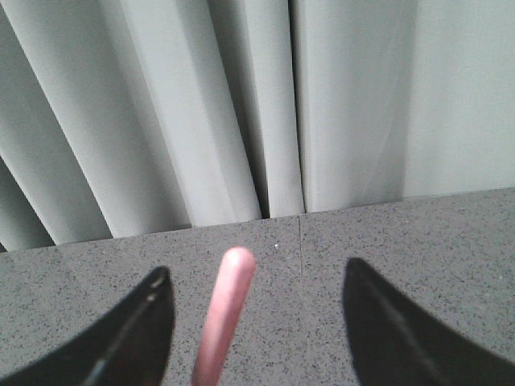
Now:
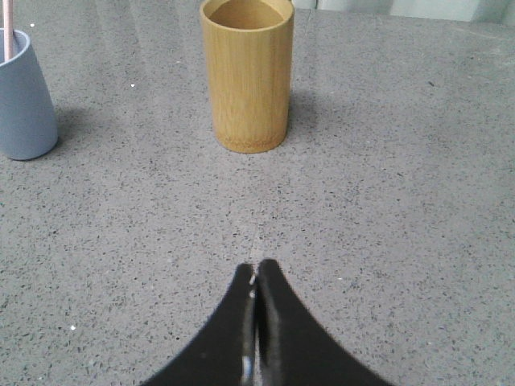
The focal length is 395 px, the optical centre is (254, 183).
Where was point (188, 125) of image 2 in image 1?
out of view
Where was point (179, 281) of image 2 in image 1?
out of view
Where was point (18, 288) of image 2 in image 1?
out of view
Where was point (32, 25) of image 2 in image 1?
out of view
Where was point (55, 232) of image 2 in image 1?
out of view
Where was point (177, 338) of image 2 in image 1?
out of view
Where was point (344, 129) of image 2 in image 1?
out of view
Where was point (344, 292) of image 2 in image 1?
out of view
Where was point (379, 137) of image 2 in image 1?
out of view
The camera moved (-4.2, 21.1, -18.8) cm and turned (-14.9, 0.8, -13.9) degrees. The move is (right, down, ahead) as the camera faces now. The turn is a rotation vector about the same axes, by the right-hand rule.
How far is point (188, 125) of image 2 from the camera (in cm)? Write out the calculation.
Same point in image 1: out of view, so can't triangulate
Depth: about 43.2 cm
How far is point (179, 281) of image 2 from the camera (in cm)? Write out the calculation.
Same point in image 1: out of view, so can't triangulate
Depth: about 30.1 cm
